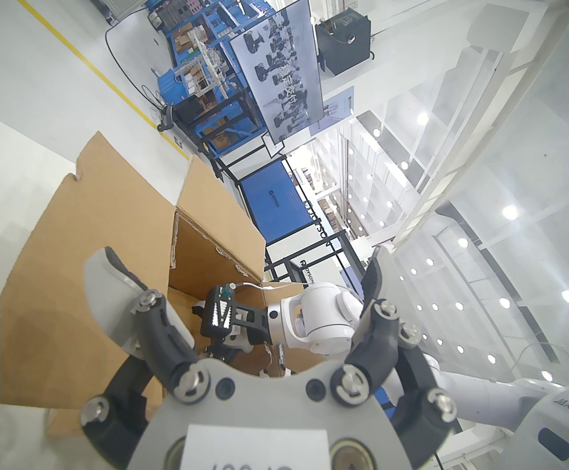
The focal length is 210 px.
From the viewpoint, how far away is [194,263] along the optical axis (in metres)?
0.413

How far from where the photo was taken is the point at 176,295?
1.500ft

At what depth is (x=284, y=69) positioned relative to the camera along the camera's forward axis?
2.195 meters

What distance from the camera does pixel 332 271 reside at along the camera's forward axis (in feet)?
10.196

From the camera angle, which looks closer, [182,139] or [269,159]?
[182,139]

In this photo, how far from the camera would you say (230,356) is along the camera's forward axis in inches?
13.56

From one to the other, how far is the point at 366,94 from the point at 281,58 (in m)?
1.991

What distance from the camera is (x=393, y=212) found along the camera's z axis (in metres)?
6.791

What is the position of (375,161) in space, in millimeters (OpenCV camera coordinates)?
(3070, -2284, 6238)

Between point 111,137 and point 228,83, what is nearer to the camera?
point 111,137

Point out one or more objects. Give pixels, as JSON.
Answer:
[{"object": "box", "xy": [67, 249]}]

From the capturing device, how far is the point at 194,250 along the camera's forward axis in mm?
382

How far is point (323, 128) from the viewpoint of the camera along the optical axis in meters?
3.728

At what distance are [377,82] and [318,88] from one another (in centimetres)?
143.7

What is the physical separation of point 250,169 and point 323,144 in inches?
142.97

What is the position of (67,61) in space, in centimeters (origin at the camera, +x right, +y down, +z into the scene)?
(-139.0, -120.6, 127.3)

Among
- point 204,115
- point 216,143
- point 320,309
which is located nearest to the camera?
point 320,309

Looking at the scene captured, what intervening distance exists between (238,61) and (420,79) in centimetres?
328.3
